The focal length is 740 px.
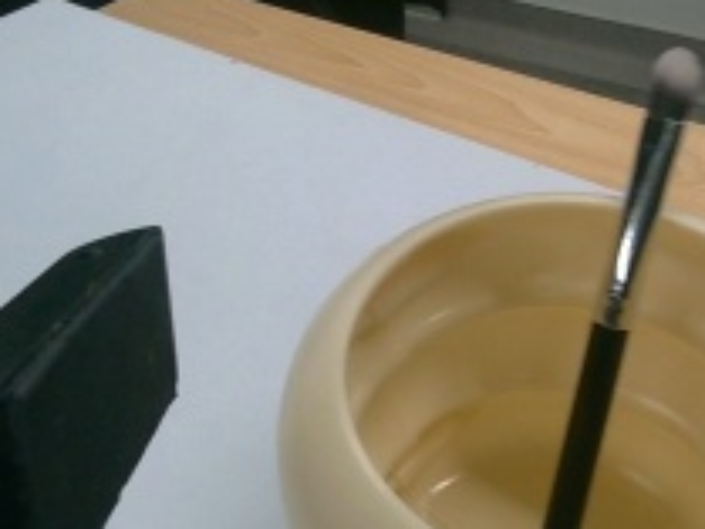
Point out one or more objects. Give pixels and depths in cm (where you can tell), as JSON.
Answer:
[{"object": "cream bowl", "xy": [365, 399]}, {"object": "makeup brush", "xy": [608, 335], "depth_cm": 10.7}]

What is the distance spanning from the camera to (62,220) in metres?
0.331

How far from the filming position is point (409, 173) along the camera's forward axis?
0.325 meters

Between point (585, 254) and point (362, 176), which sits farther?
point (362, 176)

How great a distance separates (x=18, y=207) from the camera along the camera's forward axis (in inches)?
13.48

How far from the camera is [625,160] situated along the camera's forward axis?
346 millimetres

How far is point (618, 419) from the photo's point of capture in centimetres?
18.0

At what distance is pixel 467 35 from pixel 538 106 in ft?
5.008

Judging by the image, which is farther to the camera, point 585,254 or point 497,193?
point 497,193

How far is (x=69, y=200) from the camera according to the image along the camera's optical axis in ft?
1.123

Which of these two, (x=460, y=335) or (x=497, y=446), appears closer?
(x=460, y=335)

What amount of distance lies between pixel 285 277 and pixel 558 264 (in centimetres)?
14.5

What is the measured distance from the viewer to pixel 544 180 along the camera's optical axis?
0.311 m

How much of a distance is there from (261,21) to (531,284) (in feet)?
1.334

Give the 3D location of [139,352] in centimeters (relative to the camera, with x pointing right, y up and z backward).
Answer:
(-2.4, -1.0, -8.8)

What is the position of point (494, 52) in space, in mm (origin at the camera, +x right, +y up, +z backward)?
(345, 515, -1735)

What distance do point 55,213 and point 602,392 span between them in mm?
285

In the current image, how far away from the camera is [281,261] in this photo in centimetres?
29.3
